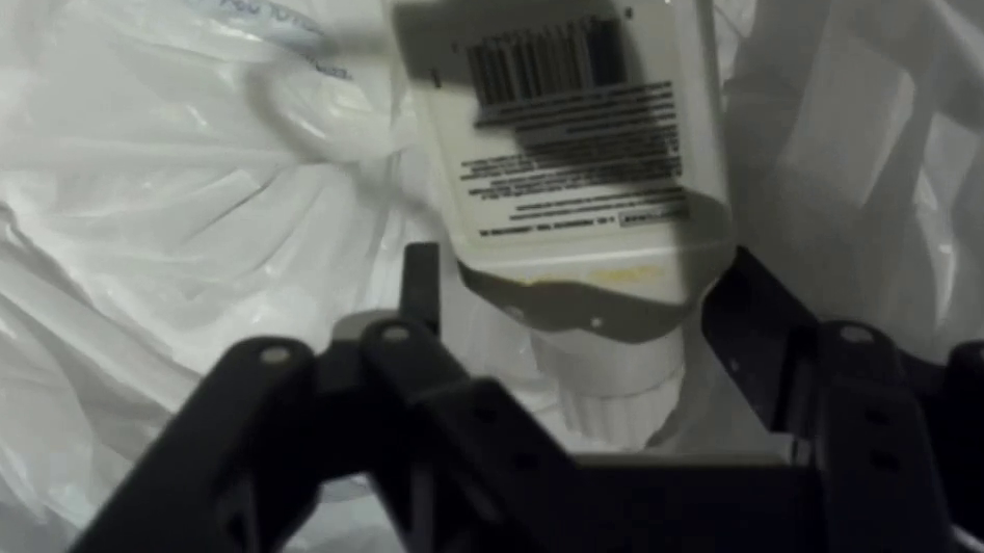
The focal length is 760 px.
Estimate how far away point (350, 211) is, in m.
0.194
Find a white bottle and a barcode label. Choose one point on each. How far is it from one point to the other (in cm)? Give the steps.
White bottle: at (554, 24), depth ≈ 12.4 cm
Barcode label: at (536, 62), depth ≈ 12.8 cm
Gap in the image plane ≈ 0.6 cm
Depth gap = 12.8 - 12.4 = 0.4 cm
Distance = √(gap in the image plane² + depth gap²) = √(0.6² + 0.4²) = 0.7 cm
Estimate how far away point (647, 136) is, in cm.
13.0
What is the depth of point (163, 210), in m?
0.205
